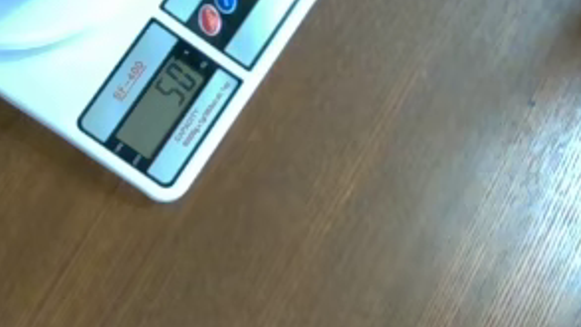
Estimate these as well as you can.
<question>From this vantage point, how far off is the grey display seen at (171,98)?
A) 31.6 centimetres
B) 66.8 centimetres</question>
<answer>A</answer>
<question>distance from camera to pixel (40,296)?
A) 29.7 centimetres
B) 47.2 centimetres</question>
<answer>A</answer>
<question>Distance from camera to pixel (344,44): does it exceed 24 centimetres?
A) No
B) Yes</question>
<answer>B</answer>
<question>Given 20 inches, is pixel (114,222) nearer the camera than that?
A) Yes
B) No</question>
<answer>A</answer>
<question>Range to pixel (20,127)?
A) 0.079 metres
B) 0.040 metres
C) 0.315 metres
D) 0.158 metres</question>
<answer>C</answer>
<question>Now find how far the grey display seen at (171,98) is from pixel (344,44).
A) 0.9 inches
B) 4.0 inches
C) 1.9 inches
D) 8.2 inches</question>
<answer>B</answer>
